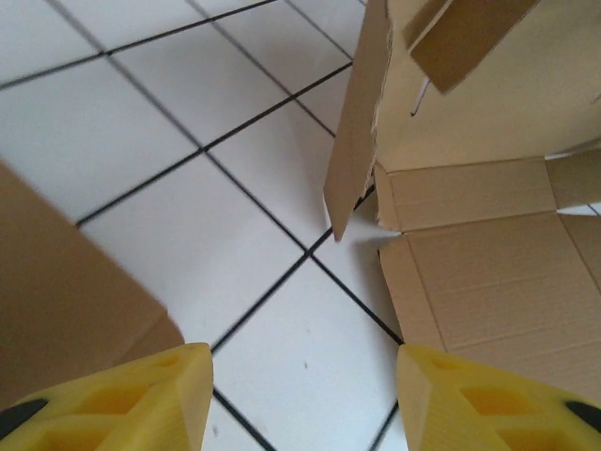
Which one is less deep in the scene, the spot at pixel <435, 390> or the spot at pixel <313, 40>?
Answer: the spot at pixel <435, 390>
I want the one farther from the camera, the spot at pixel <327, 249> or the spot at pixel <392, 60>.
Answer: the spot at pixel <327, 249>
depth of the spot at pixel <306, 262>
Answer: 24.0cm
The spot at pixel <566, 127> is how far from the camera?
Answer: 29.1cm
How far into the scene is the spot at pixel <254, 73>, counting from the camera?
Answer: 30.5cm
